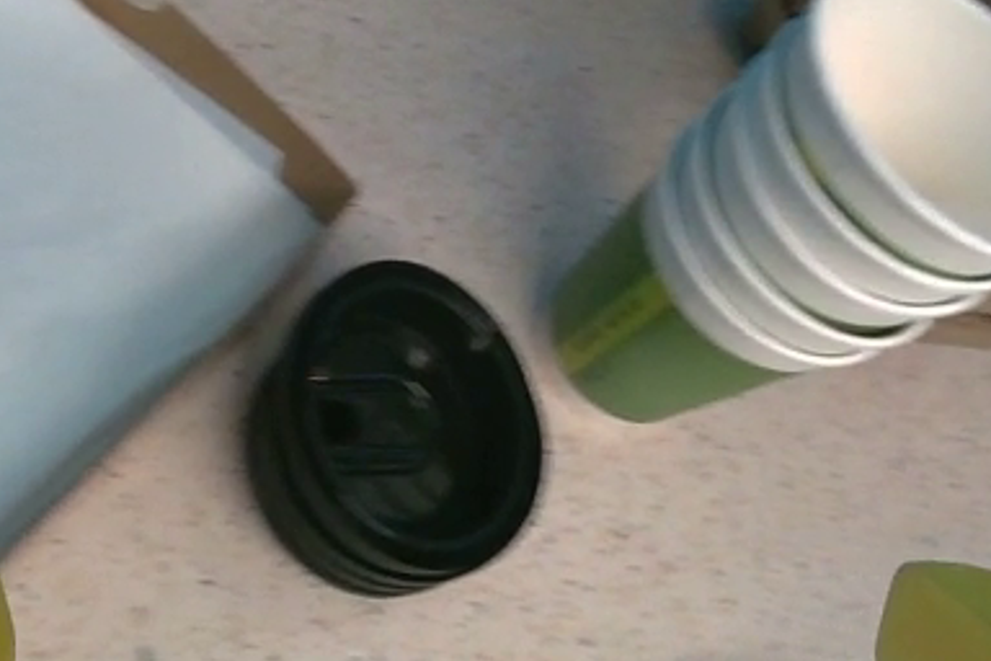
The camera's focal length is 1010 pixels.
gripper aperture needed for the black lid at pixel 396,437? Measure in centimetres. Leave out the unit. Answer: 9.0
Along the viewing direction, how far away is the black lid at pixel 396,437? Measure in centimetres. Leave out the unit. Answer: 29.4
